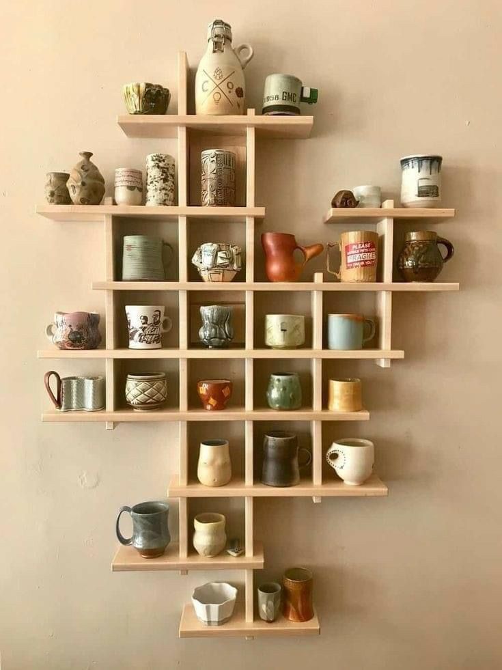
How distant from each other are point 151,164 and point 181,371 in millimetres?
423

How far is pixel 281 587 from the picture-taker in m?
1.18

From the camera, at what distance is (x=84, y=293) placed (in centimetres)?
116

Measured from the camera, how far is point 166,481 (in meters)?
1.19

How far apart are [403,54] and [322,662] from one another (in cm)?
135

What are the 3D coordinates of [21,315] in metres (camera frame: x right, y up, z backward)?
(-0.50, 0.04, -1.17)

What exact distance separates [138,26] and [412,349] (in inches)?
35.7

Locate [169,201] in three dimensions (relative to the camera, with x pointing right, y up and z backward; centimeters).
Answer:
(-17, 27, -110)

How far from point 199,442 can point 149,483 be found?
15cm

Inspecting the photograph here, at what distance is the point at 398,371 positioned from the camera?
3.91 ft

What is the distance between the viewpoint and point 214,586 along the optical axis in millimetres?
1194

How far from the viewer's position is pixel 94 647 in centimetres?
121

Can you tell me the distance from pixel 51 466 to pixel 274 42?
1030mm

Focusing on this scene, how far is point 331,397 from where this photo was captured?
1.12 metres

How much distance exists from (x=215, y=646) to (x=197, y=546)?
28 cm

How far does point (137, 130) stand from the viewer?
43.2 inches

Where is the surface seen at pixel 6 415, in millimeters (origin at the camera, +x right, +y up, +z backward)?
(-531, -175, -1174)

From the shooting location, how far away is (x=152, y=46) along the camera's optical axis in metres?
1.14
